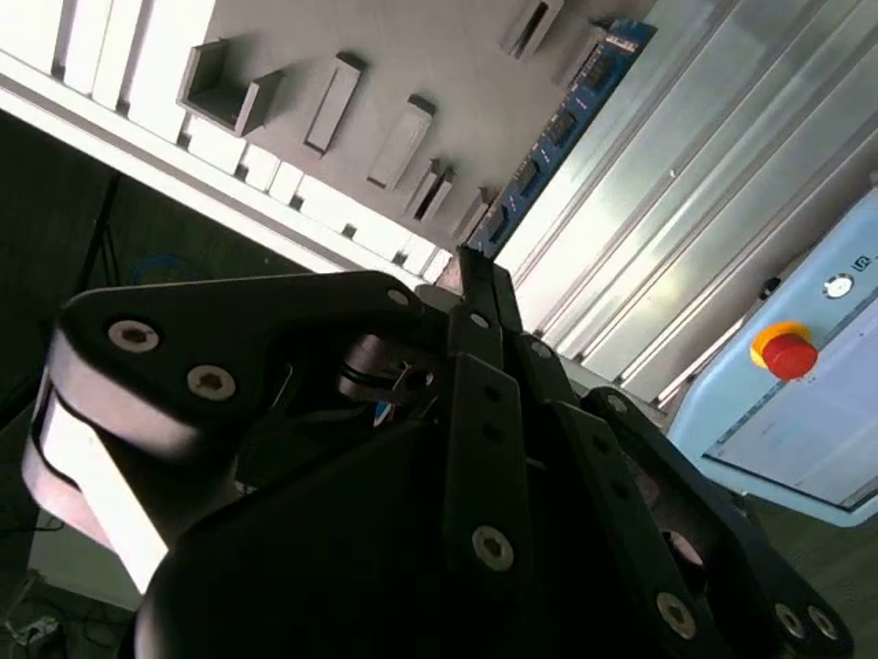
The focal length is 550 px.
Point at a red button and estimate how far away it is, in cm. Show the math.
Pixel: (790, 357)
Opposite edges: (772, 339), (806, 374)
Span in the image = sqrt((806 - 772)**2 + (374 - 339)**2) = 49 px
Real span ~ 3.0 cm
Depth = focal length * real span / span in the image = 550 * 3.0 / 49 = 33.7 cm
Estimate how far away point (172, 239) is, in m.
1.265
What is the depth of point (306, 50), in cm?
30.8
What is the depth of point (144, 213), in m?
1.234
